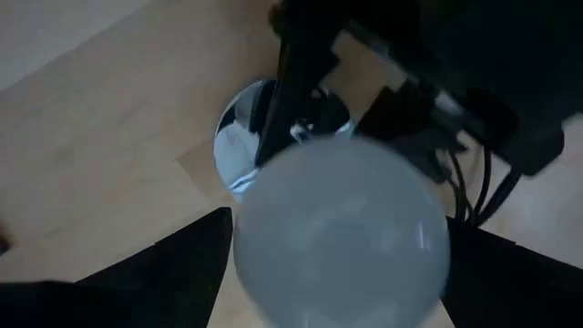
(1) Which side of the fingers is the bulb on, and how far over? Reply in plain English.
Solution: Around 0.003 m to the right.
